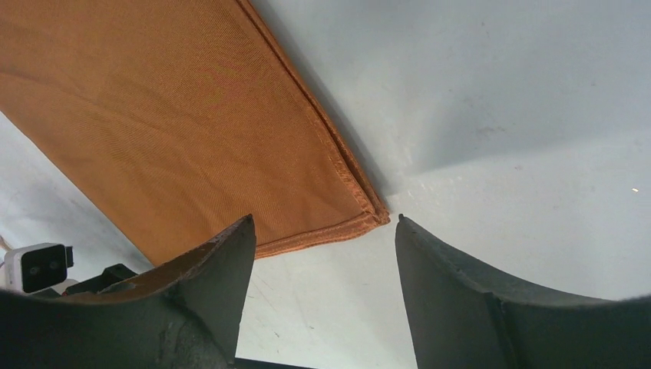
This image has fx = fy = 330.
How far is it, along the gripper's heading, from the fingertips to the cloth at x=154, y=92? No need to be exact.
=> 9 cm
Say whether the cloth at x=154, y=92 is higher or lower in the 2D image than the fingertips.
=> higher
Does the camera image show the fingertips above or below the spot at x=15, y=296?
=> above
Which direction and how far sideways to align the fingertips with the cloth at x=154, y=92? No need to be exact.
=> 10 cm to the left
